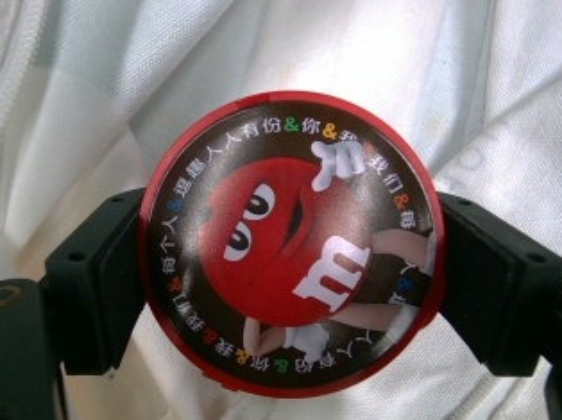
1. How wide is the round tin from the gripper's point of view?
5.8 centimetres
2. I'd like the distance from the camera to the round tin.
7.2 centimetres
